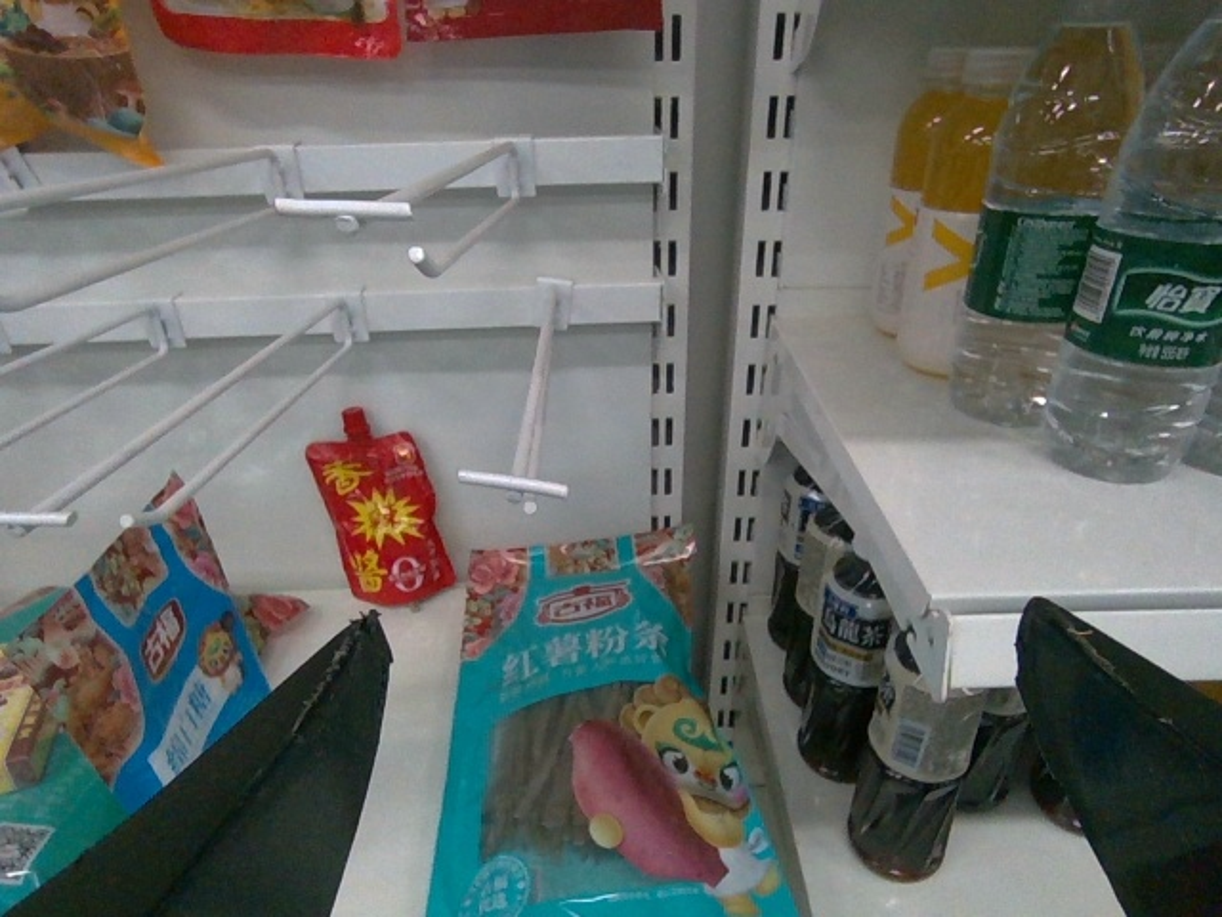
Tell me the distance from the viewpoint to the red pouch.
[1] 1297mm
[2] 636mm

2

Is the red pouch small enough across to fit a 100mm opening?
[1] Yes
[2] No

1

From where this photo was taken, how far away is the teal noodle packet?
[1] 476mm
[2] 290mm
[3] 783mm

1

